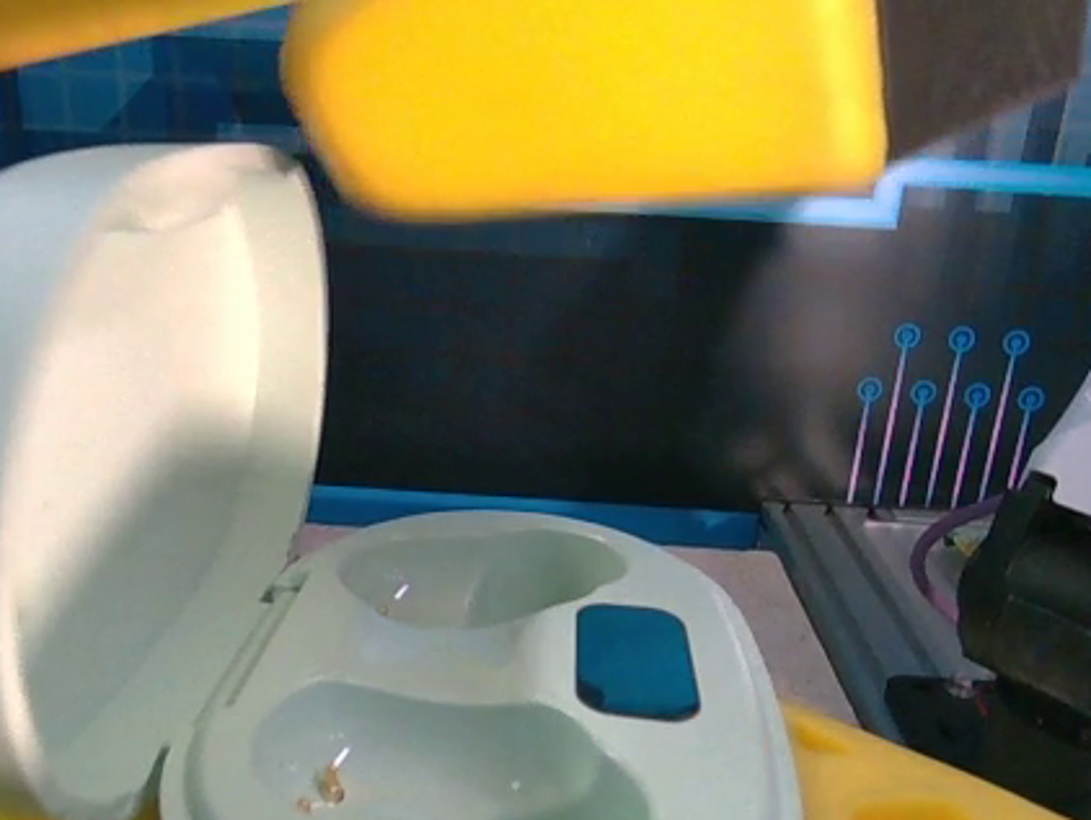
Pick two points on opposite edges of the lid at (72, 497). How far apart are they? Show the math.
Real size ≈ 3.6 cm
Endpoints: (11, 806), (142, 149)
Size in the image = √((142 - 11)² + (806 - 149)²) = 670 px
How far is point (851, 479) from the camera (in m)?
0.702
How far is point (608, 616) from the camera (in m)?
0.074
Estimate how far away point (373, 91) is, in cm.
6.4
